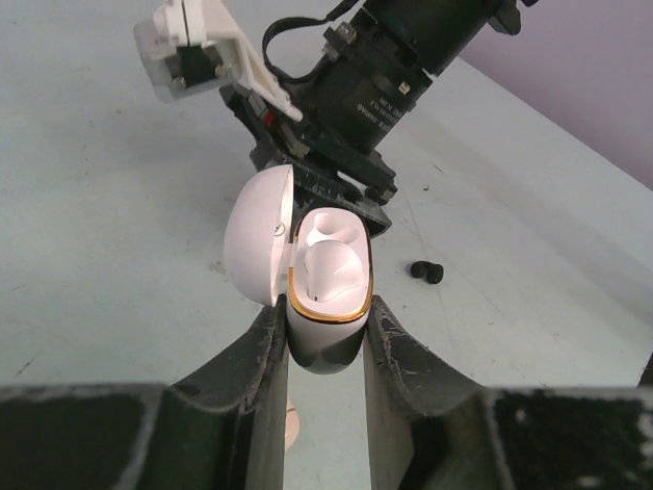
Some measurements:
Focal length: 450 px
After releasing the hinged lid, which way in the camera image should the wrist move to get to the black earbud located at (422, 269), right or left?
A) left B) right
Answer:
B
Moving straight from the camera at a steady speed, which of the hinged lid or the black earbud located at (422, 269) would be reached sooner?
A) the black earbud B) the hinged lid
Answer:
B
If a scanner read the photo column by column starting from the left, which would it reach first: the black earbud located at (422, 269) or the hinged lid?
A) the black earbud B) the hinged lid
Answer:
B
